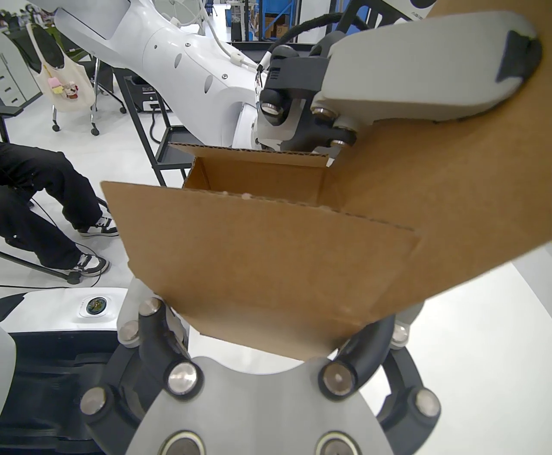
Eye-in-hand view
(1) Please tell me the depth of the surface at [120, 438] as seen from the camera. Give it in centimetres. No need to be exact.
Solution: Somewhere near 5 cm.
(2) What depth would a depth sensor at the camera report for the surface at [459, 387], in centimetres? No need to be exact.
Solution: Estimated at 25 cm.
(3) Could you estimate how far the surface at [117, 151] is from the camera, in centimetres? No need to be exact.
Solution: It's 135 cm away.
(4) Depth reading at the surface at [151, 298], in centimetres? No need to be exact.
Solution: Its depth is about 8 cm.
(5) Of the two, the surface at [214, 210] and the surface at [451, 406], which one is farther back?
Solution: The surface at [451, 406] lies farther out.
